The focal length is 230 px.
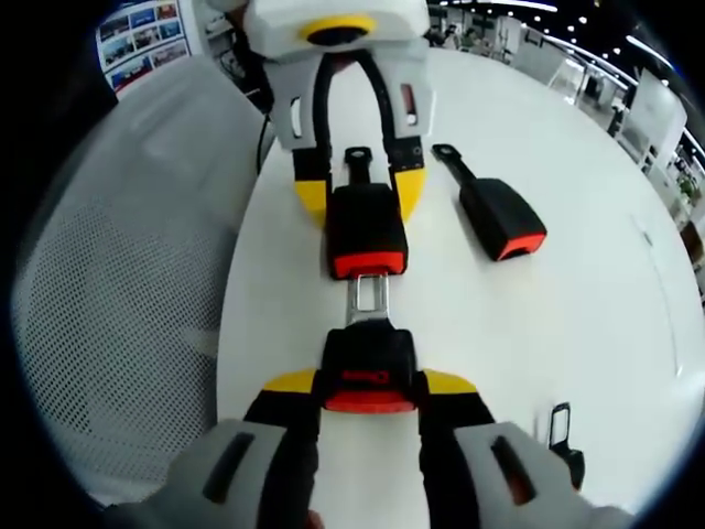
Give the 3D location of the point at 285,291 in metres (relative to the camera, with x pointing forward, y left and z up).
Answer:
(0.157, 0.051, -0.015)

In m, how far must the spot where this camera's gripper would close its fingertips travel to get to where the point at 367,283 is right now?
0.060

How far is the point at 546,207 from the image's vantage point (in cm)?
18.2

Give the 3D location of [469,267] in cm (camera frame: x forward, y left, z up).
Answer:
(15.6, -8.0, 0.2)

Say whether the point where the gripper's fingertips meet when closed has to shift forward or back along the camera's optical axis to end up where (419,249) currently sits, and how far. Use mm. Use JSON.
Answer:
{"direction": "forward", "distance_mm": 40}

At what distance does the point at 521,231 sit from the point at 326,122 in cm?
15.1

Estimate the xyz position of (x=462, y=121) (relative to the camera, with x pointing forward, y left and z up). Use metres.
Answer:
(0.270, -0.152, 0.220)

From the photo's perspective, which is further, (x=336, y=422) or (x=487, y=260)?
(x=487, y=260)

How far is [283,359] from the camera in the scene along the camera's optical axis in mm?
134

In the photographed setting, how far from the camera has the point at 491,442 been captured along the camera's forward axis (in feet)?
0.155

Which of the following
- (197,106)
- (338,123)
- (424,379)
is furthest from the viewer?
(338,123)

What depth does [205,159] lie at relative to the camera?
0.184m

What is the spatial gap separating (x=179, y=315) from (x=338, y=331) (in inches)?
5.19

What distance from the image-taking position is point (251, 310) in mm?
151

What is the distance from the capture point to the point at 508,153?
0.229m

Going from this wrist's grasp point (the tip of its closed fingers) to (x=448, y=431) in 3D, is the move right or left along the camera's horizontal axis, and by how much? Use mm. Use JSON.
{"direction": "right", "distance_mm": 25}

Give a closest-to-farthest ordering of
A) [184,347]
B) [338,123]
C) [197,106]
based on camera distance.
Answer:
[184,347], [197,106], [338,123]

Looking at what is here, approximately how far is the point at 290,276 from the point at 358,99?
33.9cm

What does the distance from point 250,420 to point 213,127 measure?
0.918ft

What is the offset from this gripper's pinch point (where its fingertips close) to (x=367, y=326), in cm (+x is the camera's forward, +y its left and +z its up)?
(0.3, 0.0, 3.0)

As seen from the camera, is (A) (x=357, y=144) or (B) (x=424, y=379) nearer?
(B) (x=424, y=379)

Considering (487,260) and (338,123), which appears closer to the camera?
(487,260)

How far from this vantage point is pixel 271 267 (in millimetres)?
167

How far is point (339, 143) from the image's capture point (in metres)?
0.244

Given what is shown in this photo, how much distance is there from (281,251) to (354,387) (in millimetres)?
115

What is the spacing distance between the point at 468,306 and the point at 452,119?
0.943ft

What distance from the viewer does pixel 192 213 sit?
0.170m
